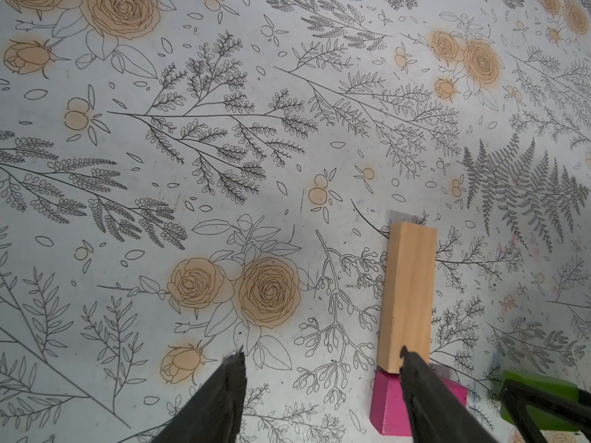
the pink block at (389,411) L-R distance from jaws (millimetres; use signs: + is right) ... +42
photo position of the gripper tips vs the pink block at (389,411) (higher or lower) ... higher
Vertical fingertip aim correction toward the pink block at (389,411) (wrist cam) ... down
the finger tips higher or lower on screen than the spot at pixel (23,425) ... higher
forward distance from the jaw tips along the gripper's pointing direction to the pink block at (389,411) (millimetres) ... 21
